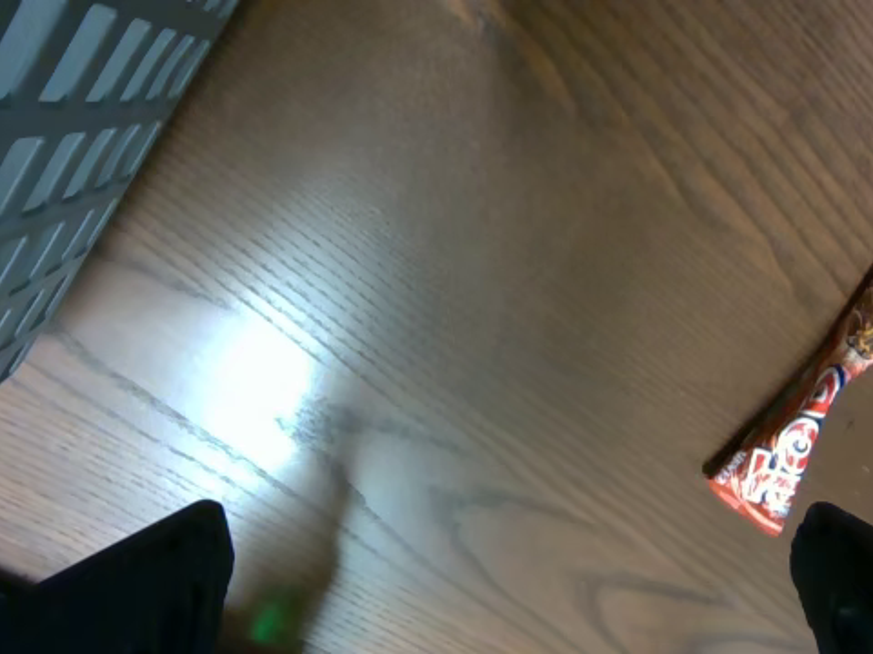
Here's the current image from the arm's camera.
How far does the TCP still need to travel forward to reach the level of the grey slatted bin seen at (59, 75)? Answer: 9.2 centimetres
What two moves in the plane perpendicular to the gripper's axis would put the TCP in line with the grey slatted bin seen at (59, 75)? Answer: 11.5 centimetres left, 6.5 centimetres up
